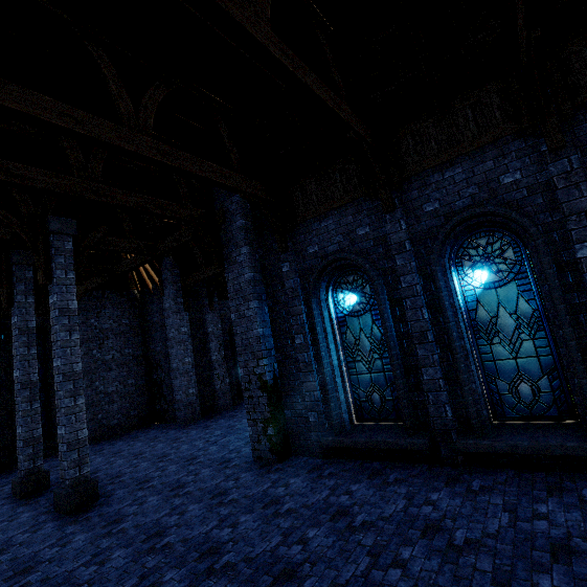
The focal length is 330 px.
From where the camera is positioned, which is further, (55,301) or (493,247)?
(55,301)

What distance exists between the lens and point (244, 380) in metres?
9.28

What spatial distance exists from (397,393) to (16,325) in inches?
442

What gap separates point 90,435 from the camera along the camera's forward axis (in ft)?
51.1

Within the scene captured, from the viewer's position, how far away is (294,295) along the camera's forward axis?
8821mm

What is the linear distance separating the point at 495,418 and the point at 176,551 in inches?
242

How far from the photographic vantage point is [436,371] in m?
6.75

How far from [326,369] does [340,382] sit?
19.4 inches

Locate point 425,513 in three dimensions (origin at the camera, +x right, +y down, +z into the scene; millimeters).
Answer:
(2042, 3387, 5271)

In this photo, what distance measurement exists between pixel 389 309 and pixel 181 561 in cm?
574

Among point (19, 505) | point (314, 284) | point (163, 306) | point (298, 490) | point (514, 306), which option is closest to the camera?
point (514, 306)

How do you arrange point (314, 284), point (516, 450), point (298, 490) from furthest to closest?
point (314, 284), point (298, 490), point (516, 450)

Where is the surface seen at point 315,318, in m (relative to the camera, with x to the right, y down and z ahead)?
(0.55, 0.61, 8.21)

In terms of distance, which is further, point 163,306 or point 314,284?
point 163,306

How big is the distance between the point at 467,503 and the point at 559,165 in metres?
5.75

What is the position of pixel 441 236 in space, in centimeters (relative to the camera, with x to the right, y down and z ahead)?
(290, -111, 648)

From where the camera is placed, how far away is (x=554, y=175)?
560 centimetres

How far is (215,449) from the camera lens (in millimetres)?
10933

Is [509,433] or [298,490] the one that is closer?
[509,433]

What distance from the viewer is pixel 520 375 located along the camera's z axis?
6.30 m

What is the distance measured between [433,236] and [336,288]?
2.72 metres

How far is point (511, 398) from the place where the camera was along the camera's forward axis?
6.39m

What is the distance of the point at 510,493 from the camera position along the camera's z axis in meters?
5.35
